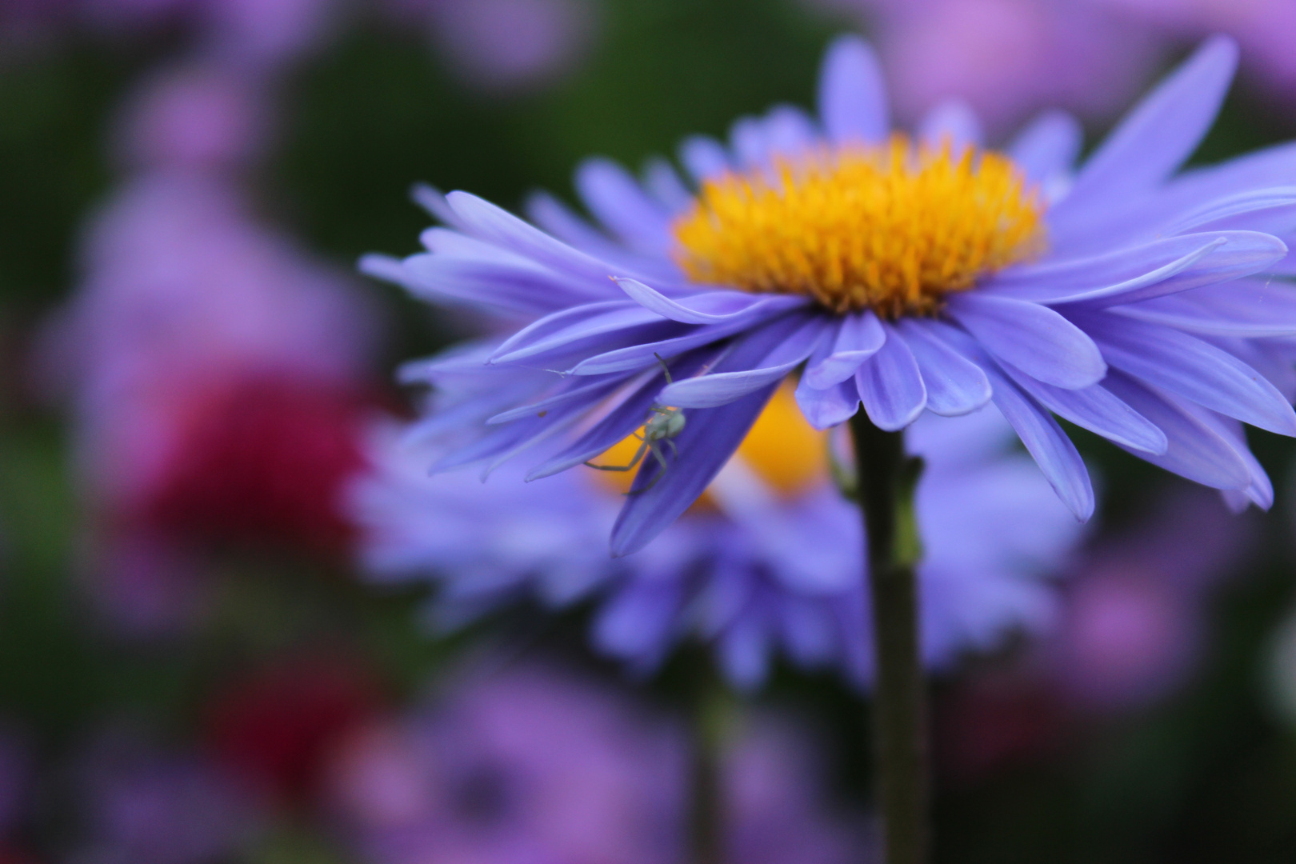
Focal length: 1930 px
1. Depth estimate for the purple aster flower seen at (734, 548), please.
0.114 meters
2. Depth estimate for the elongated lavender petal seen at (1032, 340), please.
0.080 meters
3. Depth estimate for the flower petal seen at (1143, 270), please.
0.082 meters
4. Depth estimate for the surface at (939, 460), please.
0.121 meters
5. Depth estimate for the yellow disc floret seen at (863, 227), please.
0.090 meters
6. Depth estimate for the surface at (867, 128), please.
0.111 meters
